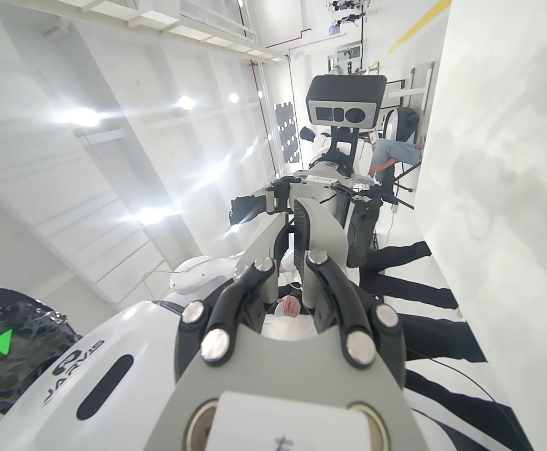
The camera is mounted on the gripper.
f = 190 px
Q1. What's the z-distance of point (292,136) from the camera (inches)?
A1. roughly 256.2in

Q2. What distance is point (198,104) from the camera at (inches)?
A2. roughly 172.4in

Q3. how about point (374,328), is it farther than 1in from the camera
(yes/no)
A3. yes

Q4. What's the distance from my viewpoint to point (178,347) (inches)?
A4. roughly 2.4in

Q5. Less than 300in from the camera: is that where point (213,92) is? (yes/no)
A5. yes

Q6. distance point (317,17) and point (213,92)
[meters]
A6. roughly 3.201m

